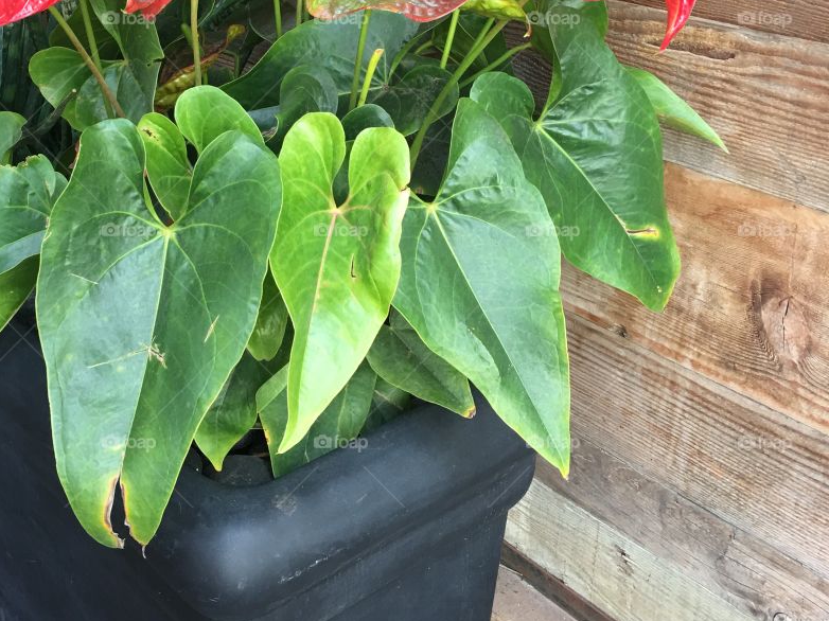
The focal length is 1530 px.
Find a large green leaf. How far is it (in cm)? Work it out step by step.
Position in the image: (148, 313)
Edge pixels: (95, 536), (217, 138)
Apparent size = sqrt((217 - 95)^2 + (536 - 138)^2) = 416 px
Actual size: about 25.7 cm
Distance = focal length * actual size / apparent size = 1530 * 25.7 / 416 = 94.5 cm
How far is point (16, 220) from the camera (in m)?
1.045
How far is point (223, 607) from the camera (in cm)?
99.3
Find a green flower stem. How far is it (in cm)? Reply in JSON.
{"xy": [486, 40], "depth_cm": 107.9}
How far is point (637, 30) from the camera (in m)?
1.201
